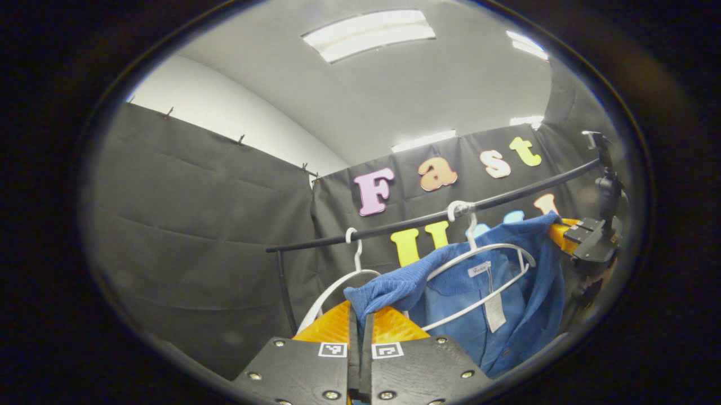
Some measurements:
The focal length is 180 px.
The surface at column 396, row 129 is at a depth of 96.1 in.
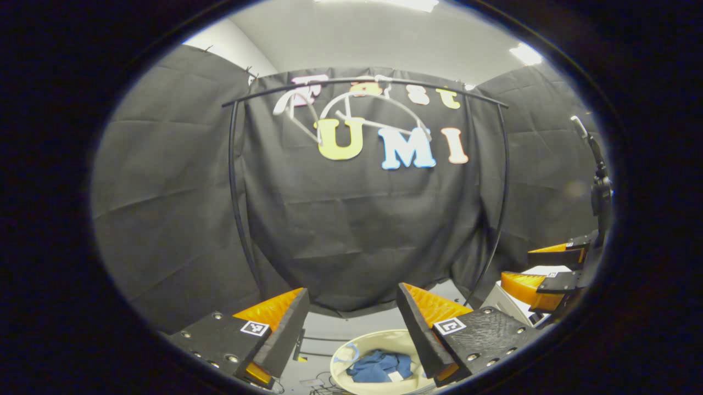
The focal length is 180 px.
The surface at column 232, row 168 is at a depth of 17.1 in.
